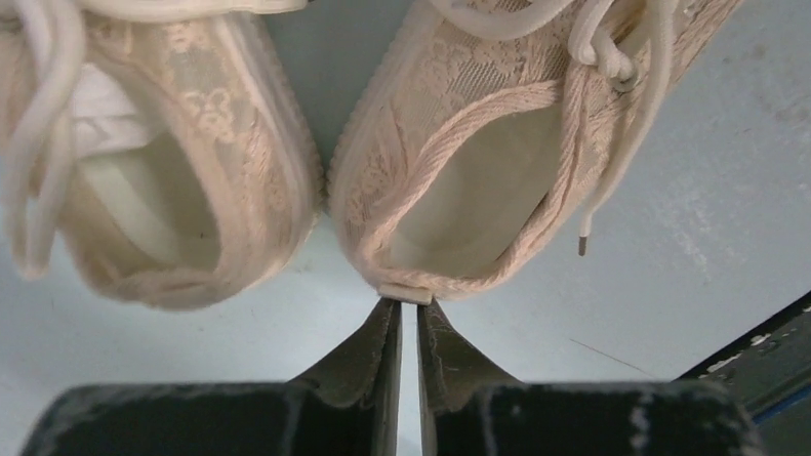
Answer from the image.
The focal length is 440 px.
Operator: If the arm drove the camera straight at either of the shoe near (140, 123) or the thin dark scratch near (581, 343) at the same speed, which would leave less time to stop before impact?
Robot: the shoe
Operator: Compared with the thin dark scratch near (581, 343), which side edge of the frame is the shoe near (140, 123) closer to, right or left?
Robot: left
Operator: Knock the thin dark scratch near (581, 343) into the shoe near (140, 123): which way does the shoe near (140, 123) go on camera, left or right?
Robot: left
